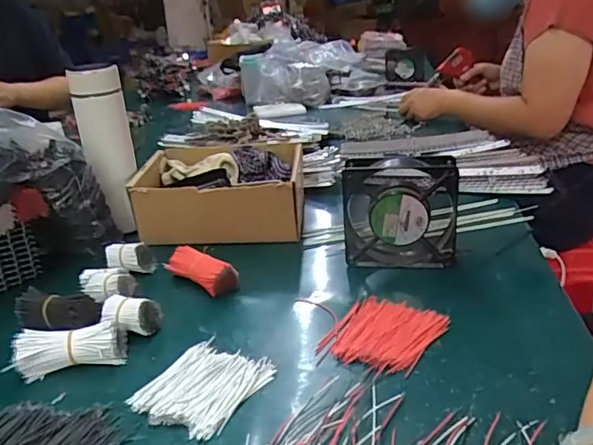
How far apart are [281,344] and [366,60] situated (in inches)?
81.69

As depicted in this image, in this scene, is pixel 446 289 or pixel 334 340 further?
pixel 446 289

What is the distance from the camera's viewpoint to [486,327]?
0.50 metres

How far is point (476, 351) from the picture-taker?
1.525 ft

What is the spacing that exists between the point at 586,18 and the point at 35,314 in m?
1.06

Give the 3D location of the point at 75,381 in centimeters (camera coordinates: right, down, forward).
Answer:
(-19.2, 13.8, 44.7)

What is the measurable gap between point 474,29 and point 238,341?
110.9 centimetres

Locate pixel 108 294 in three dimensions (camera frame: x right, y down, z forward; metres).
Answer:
(-0.195, 0.075, 0.536)

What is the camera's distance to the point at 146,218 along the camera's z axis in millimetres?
660

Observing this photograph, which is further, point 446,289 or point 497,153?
point 497,153

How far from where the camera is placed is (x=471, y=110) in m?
1.13

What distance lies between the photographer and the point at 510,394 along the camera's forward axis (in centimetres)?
41.0

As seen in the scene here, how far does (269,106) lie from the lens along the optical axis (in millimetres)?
1462

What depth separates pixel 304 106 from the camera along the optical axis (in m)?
1.47

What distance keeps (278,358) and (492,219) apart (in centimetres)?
37.8

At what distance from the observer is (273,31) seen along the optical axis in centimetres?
230.2

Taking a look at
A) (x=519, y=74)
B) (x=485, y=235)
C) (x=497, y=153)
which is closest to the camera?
(x=485, y=235)

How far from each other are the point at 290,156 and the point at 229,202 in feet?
0.98

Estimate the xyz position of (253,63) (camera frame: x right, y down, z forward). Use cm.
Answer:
(-13.5, -49.5, 163.6)

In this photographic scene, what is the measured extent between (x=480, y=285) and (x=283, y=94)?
3.503ft

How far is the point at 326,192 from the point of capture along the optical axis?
0.79m

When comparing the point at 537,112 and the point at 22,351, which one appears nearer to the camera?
the point at 22,351

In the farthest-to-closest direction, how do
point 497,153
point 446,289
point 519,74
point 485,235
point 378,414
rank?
point 519,74 → point 497,153 → point 485,235 → point 446,289 → point 378,414
